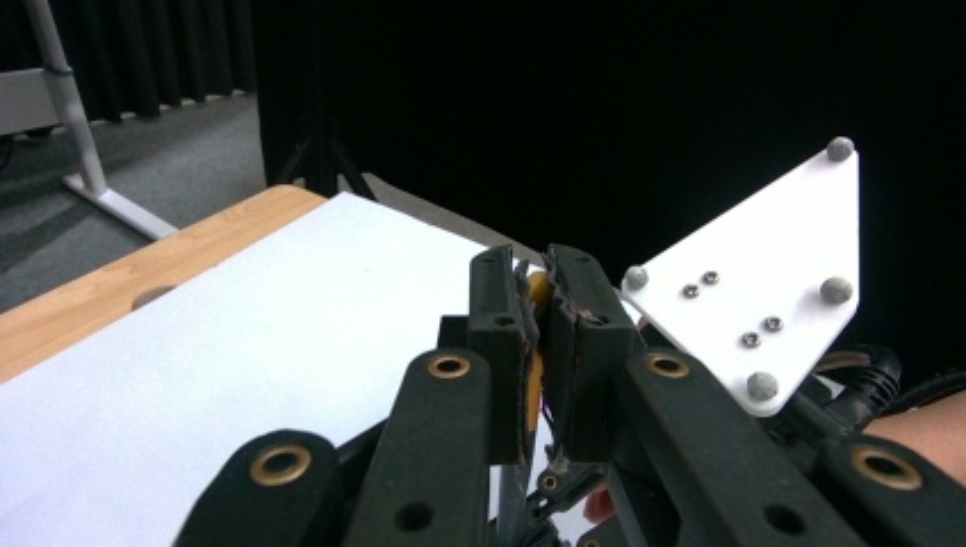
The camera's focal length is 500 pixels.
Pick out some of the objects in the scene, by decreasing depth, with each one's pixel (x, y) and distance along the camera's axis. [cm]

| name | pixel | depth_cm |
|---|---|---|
| black curtain | [140, 58] | 192.7 |
| white metal stand | [48, 94] | 136.8 |
| black curtain | [614, 131] | 106.1 |
| white triangular marker plate | [739, 295] | 13.4 |

